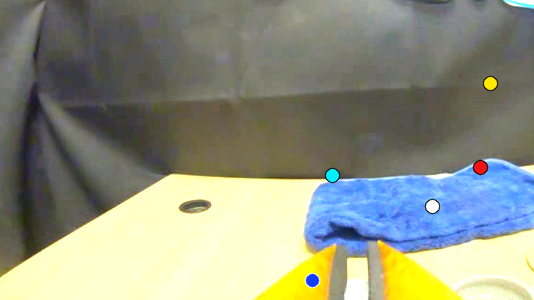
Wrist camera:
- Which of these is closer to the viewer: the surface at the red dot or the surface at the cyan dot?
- the surface at the red dot
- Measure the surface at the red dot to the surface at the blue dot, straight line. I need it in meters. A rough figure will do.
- 0.46 m
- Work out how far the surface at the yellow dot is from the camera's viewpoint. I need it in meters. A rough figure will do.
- 0.44 m
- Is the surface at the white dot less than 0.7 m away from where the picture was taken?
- yep
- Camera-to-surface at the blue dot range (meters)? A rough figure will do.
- 0.11 m
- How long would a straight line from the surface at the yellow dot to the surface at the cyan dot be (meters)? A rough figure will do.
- 0.38 m
